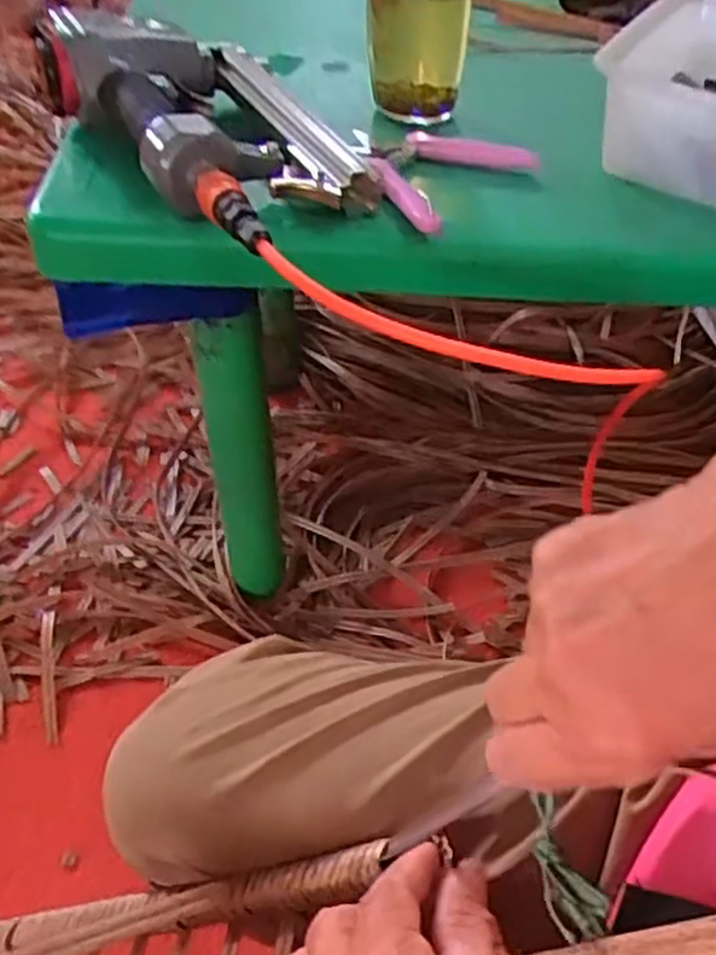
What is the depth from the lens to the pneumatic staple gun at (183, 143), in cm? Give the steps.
Edge pixels: (37, 17), (379, 201)
True size across the view ≈ 26.1 cm
Size in the image = √((379 - 37)² + (201 - 17)²) = 388 px
Focal length ≈ 820 px
Distance from the camera = focal length · true size / size in the image = 820 · 26.1 / 388 = 55.2 cm
